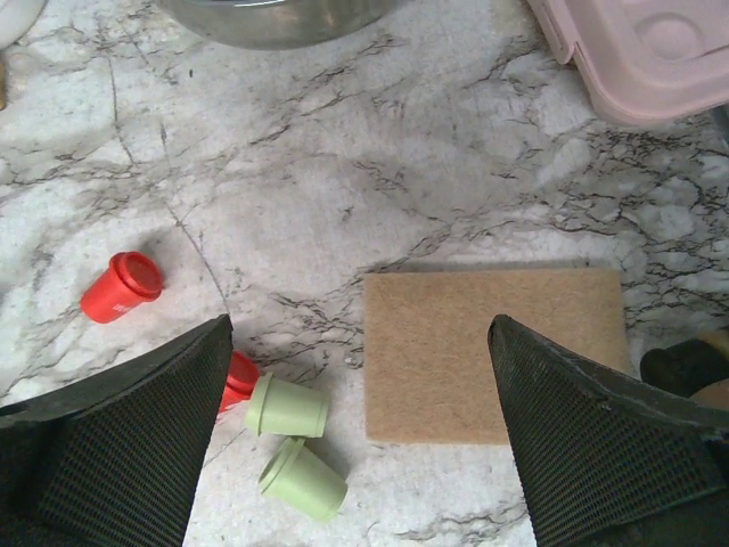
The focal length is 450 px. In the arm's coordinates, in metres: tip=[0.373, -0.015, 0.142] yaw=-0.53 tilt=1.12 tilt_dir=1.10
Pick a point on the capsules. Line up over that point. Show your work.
Capsules: at (287, 408)
Spot straight below the gripper: (381, 355)
Error right in the picture ≈ -0.051 m
Error up in the picture ≈ -0.030 m
Picture right, in the arm's axes = (cos(yaw), sin(yaw)) = (cos(-0.53), sin(-0.53)) = (0.863, -0.506)
Picture up, in the arm's axes = (-sin(yaw), cos(yaw)) = (0.506, 0.863)
Move = error right × picture right + error up × picture up = -0.051 × (0.863, -0.506) + (-0.030) × (0.506, 0.863) = (-0.059, 0.000) m
Goal = tip + move = (0.373, -0.015) + (-0.059, 0.000) = (0.314, -0.015) m
Distance to move = √((-0.059)² + 0.000²) = 0.059 m
Lined up before moving (within 0.02 m)? 0.059 ≥ 0.02, so no
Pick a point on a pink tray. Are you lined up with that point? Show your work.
Pink tray: at (649, 58)
Spot straight below the gripper: (381, 355)
Error right in the picture ≈ 0.143 m
Error up in the picture ≈ 0.144 m
Picture right, in the arm's axes = (cos(yaw), sin(yaw)) = (cos(-0.53), sin(-0.53)) = (0.863, -0.506)
Picture up, in the arm's axes = (-sin(yaw), cos(yaw)) = (0.506, 0.863)
Move = error right × picture right + error up × picture up = 0.143 × (0.863, -0.506) + 0.144 × (0.506, 0.863) = (0.196, 0.052) m
Goal = tip + move = (0.373, -0.015) + (0.196, 0.052) = (0.569, 0.037) m
Distance to move = √(0.196² + 0.052²) = 0.203 m
Lined up (within 0.02 m)? 0.203 ≥ 0.02, so no
